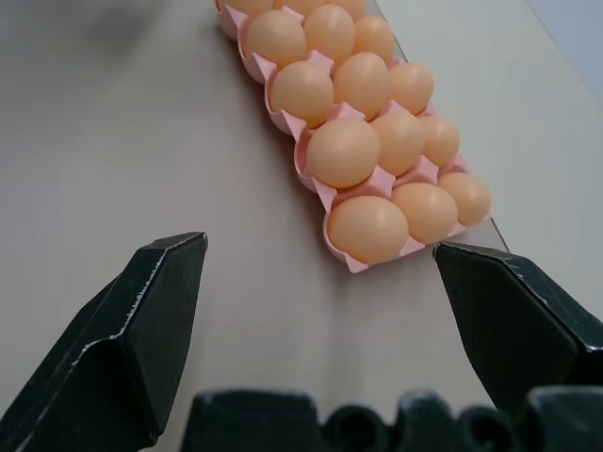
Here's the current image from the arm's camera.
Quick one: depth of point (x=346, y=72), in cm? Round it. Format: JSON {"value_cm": 25}
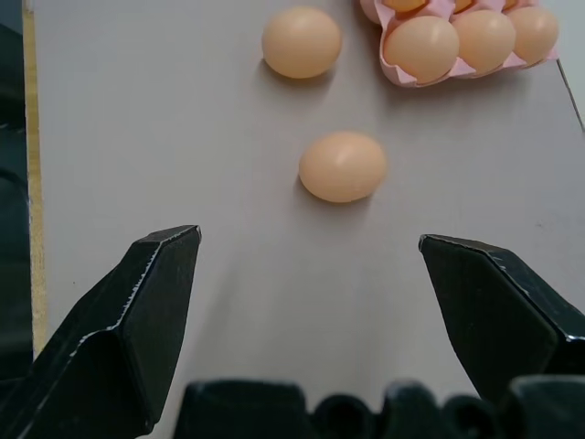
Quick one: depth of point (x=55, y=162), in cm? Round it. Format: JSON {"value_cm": 18}
